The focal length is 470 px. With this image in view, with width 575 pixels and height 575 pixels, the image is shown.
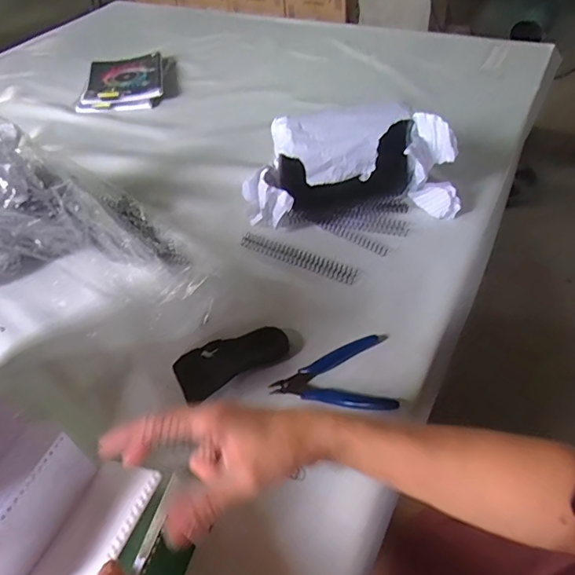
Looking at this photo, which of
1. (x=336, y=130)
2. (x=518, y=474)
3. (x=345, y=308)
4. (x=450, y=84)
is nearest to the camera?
(x=518, y=474)

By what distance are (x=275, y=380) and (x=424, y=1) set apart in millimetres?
1448

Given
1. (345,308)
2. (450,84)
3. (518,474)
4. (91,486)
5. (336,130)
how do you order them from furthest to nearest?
(450,84), (336,130), (345,308), (91,486), (518,474)

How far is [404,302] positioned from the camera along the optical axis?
546 millimetres

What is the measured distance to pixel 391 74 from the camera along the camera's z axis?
2.879 ft

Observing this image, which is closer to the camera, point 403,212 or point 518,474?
point 518,474

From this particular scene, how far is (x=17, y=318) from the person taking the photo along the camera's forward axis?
56.0 centimetres

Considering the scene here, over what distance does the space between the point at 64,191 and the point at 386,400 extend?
0.43m

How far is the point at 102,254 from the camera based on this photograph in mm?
587

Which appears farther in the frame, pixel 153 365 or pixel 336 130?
pixel 336 130

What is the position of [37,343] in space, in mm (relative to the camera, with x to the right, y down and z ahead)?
(-287, 64, 537)

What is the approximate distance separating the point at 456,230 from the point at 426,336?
171mm

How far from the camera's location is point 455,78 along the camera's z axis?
3.217ft

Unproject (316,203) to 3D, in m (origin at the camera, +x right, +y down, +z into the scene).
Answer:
(0.038, -0.112, 0.624)

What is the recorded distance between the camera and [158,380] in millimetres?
489

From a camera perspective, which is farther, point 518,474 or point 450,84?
point 450,84

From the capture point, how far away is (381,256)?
1.923 feet

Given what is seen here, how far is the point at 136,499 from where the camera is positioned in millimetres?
380

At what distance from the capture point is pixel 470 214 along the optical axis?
24.67 inches

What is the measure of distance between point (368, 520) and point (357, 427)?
4.39 inches

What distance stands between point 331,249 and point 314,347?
5.87 inches

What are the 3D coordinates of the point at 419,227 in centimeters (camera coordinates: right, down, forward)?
(17.4, -7.9, 61.4)

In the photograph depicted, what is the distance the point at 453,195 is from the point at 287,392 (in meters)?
0.34
